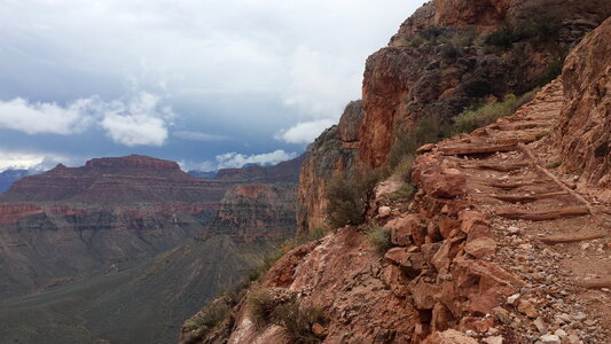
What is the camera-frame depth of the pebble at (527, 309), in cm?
448.8
